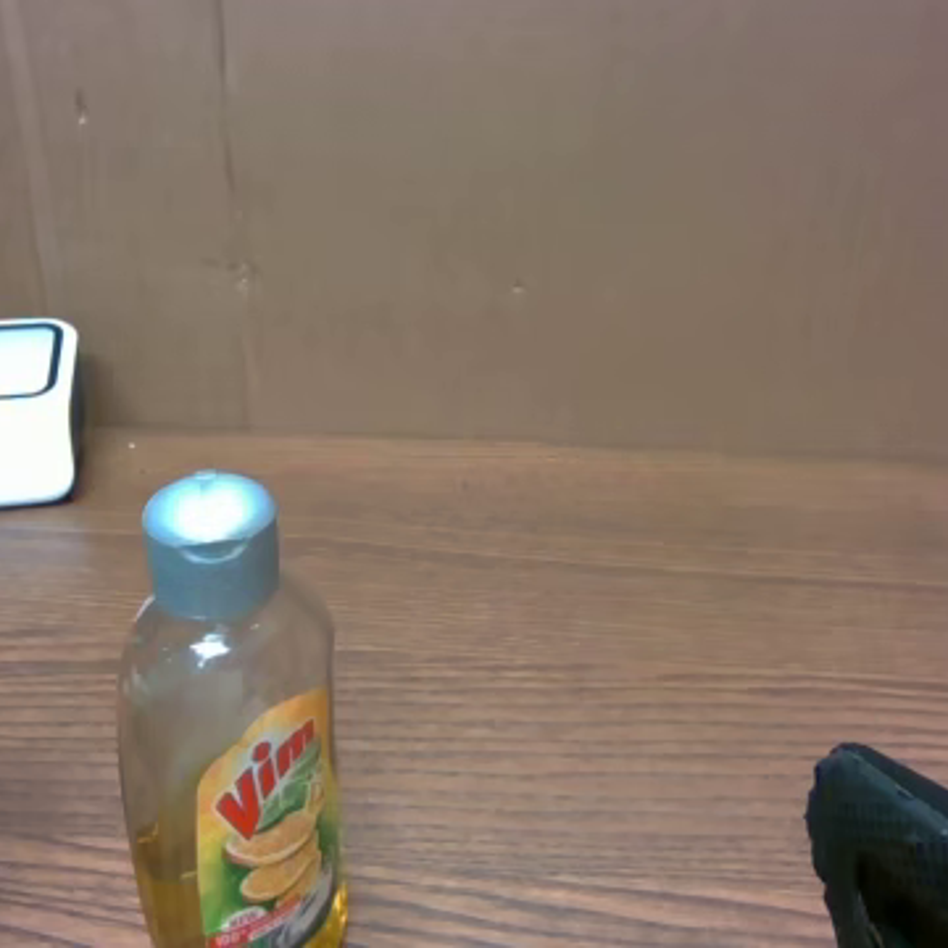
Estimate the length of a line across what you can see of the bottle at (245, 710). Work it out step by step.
Actual size ~ 5.4 cm
Edges: (120, 717), (330, 706)
Apparent size = sqrt((330 - 120)**2 + (717 - 706)**2) = 210 px
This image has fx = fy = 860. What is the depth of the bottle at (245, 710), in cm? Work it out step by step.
Depth = focal length * actual size / apparent size = 860 * 5.4 / 210 = 22.1 cm
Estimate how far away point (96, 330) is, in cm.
62.9
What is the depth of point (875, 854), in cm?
8.3
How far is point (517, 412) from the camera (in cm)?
61.8
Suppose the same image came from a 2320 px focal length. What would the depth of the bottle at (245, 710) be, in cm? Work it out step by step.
Depth = focal length * actual size / apparent size = 2320 * 5.4 / 210 = 59.7 cm
